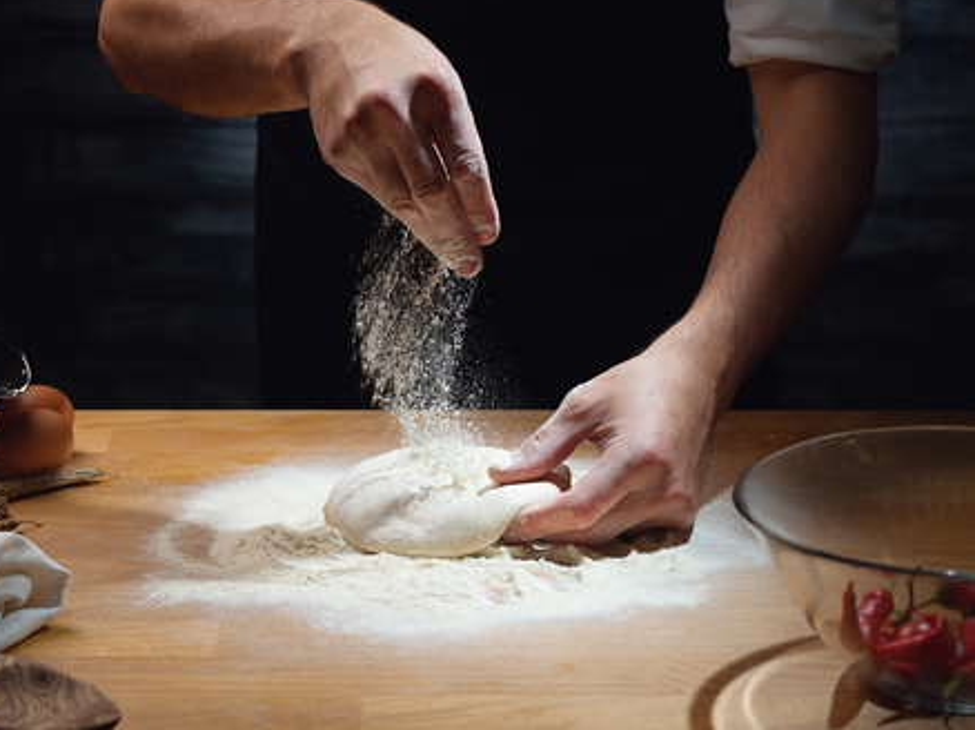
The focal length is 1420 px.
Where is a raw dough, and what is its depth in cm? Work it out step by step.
Position in the image: (428, 501)
Edge pixels: (326, 508), (557, 492)
Size in pixels = sqrt((557 - 326)**2 + (508 - 492)**2) = 232 px
Actual size ~ 14.2 cm
Depth = focal length * actual size / size in pixels = 1420 * 14.2 / 232 = 86.9 cm
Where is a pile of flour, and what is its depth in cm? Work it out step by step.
Position in the image: (408, 590)
Edge pixels: (154, 550), (755, 564)
Size in pixels = sqrt((755 - 154)**2 + (564 - 550)**2) = 601 px
Actual size ~ 35.0 cm
Depth = focal length * actual size / size in pixels = 1420 * 35.0 / 601 = 82.7 cm
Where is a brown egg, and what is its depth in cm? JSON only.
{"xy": [32, 444], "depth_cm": 95.5}
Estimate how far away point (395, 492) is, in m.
0.87
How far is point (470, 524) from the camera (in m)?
0.85
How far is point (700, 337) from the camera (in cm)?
91.4
